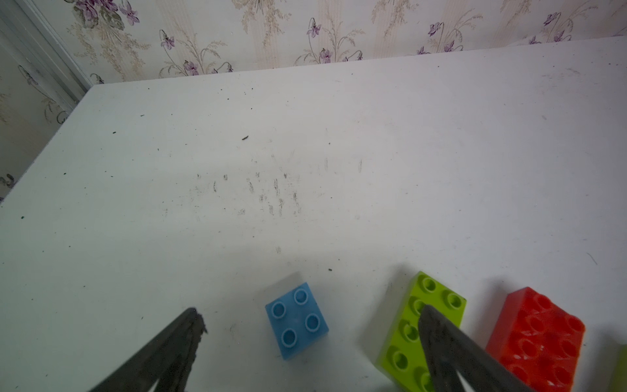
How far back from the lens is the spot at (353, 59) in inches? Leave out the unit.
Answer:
15.5
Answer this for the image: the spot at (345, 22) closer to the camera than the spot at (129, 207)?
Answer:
no
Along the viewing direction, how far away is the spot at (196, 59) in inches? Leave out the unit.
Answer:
14.1
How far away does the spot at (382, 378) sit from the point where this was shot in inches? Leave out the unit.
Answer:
5.4
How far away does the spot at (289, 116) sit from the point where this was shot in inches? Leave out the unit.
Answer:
11.5
